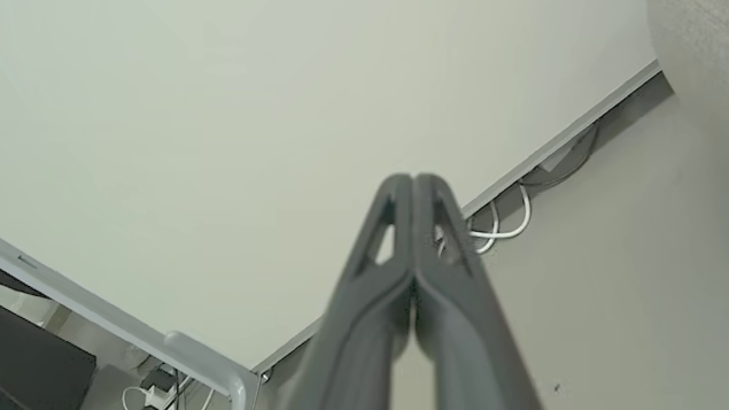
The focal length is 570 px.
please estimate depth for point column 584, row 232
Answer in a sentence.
Point column 584, row 232 has a depth from the camera of 763 mm.
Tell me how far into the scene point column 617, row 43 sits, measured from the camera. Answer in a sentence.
Seen from the camera, point column 617, row 43 lies at a depth of 717 mm.
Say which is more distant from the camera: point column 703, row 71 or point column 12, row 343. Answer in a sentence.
Of the pair point column 703, row 71 and point column 12, row 343, the one farther out is point column 12, row 343.
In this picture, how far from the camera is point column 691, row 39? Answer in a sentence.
The camera is separated from point column 691, row 39 by 345 mm.
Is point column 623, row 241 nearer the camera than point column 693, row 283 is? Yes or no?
no
